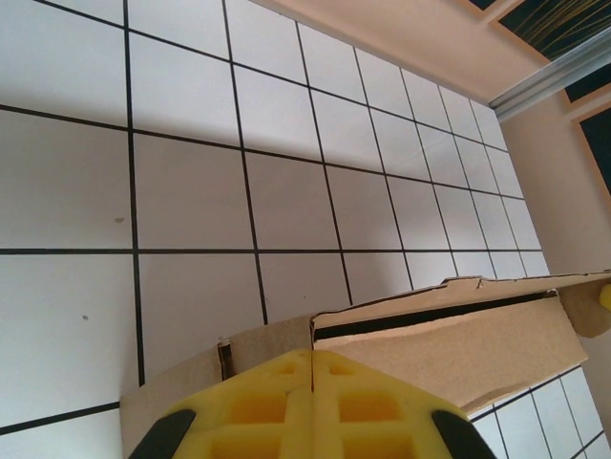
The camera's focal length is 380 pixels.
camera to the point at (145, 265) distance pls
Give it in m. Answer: 0.272
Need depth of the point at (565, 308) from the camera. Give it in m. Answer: 0.269
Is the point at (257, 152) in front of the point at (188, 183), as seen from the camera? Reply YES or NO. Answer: NO
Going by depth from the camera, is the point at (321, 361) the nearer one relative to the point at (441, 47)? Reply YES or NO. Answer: YES
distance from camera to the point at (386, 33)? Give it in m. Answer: 0.565
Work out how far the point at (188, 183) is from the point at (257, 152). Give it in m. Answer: 0.082
